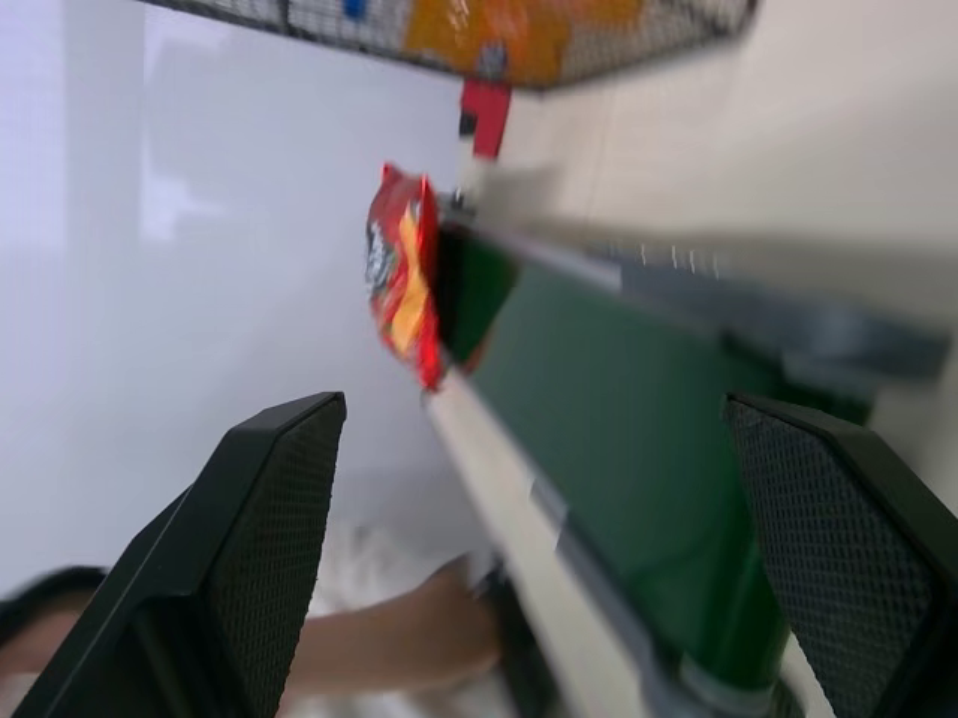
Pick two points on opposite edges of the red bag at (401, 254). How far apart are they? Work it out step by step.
Physical size ≈ 14.0 cm
Edges: (400, 171), (404, 360)
Apparent size = √((404 - 400)² + (360 - 171)²) = 189 px
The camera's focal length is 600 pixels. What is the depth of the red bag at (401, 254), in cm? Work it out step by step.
Distance = focal length · physical size / apparent size = 600 · 14.0 / 189 = 44.4 cm
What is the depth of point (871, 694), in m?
0.065
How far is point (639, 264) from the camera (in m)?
0.189
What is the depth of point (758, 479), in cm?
9.2
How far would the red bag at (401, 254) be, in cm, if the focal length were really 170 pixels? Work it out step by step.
Distance = focal length · physical size / apparent size = 170 · 14.0 / 189 = 12.6 cm
